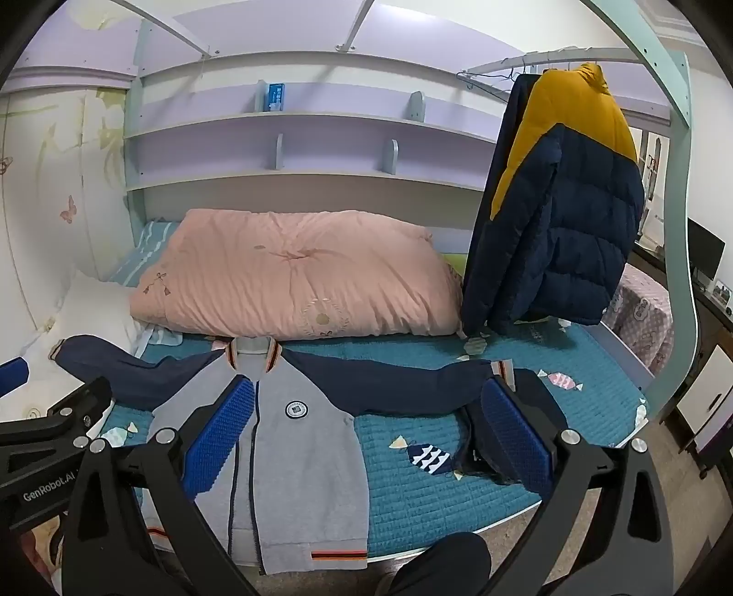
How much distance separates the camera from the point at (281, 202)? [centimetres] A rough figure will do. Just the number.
113
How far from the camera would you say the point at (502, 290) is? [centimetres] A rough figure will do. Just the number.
65
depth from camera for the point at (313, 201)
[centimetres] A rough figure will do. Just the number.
116
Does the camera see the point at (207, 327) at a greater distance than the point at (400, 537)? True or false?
true
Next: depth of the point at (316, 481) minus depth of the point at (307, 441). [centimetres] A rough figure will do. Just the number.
-8
